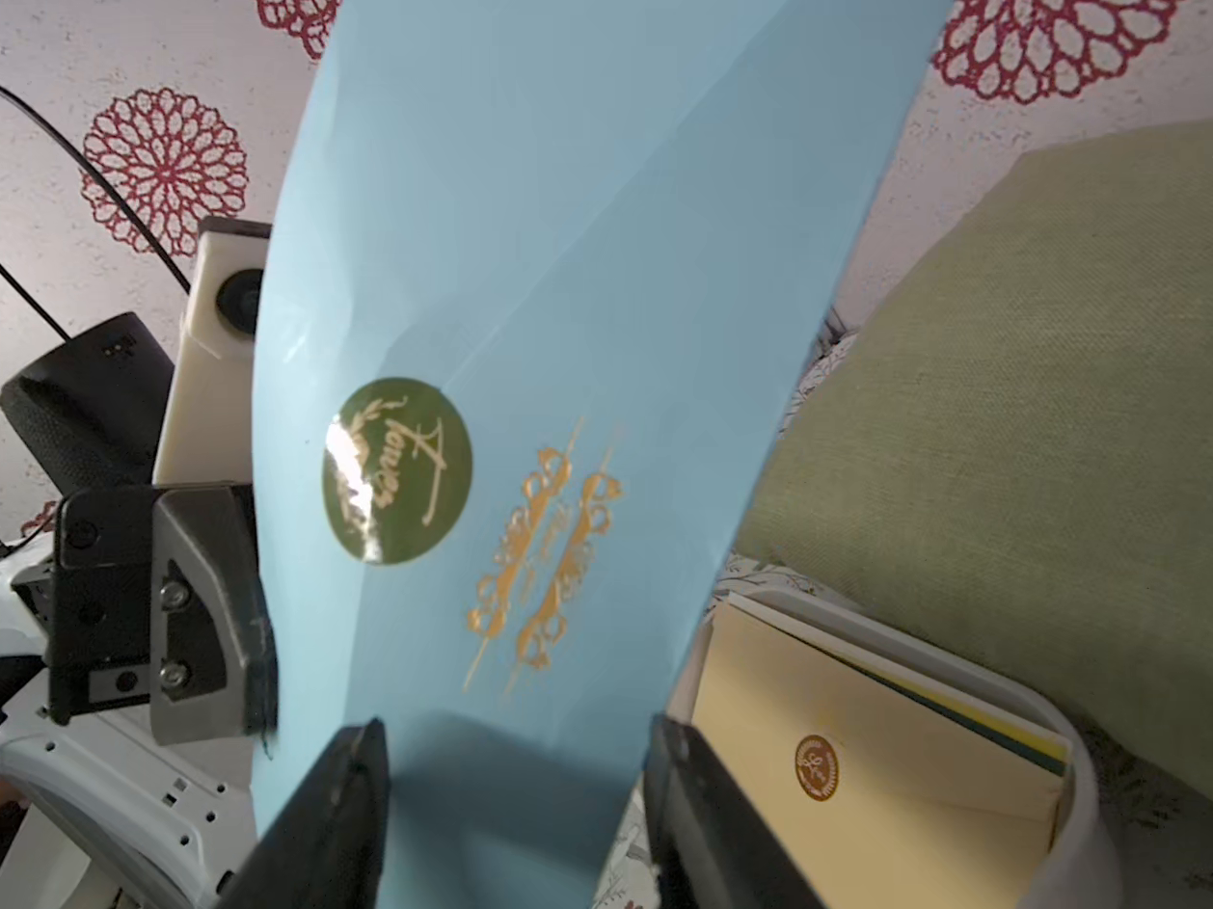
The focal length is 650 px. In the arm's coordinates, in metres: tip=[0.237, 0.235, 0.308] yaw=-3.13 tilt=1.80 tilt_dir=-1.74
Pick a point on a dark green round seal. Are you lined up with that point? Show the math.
Dark green round seal: pixel (398, 472)
Going straight down, the gripper lands at: (518, 766)
Error right in the image: about 0.006 m (measured in the arm's xy plane; from this camera angle, the point appears left of the landing spot)
Error up in the image: about 0.018 m
Image right, in the arm's axes = (cos(yaw), sin(yaw)) = (cos(-3.13), sin(-3.13)) = (-1.000, -0.012)
Image up, in the arm's axes = (-sin(yaw), cos(yaw)) = (0.012, -1.000)
Move = error right * image right + error up * image up = 0.006 * (-1.000, -0.012) + 0.018 * (0.012, -1.000) = (-0.006, -0.018) m
Goal = tip + move = (0.237, 0.235) + (-0.006, -0.018) = (0.231, 0.217) m
Distance to move = sqrt((-0.006)^2 + (-0.018)^2) = 0.019 m
Lined up (within 0.02 m)? 0.019 < 0.02, so yes
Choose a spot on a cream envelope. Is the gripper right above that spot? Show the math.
Cream envelope: pixel (870, 791)
Going straight down, the gripper lands at: (518, 766)
Error right in the image: about 0.038 m
Error up in the image: about 0.201 m (measured in the arm's xy plane; from this camera angle, the point appears below the landing spot)
Image right, in the arm's axes = (cos(yaw), sin(yaw)) = (cos(-3.13), sin(-3.13)) = (-1.000, -0.012)
Image up, in the arm's axes = (-sin(yaw), cos(yaw)) = (0.012, -1.000)
Move = error right * image right + error up * image up = 0.038 * (-1.000, -0.012) + 0.201 * (0.012, -1.000) = (-0.036, -0.201) m
Goal = tip + move = (0.237, 0.235) + (-0.036, -0.201) = (0.201, 0.034) m
Distance to move = sqrt((-0.036)^2 + (-0.201)^2) = 0.204 m
Lined up (within 0.02 m)? 0.204 >= 0.02, so no
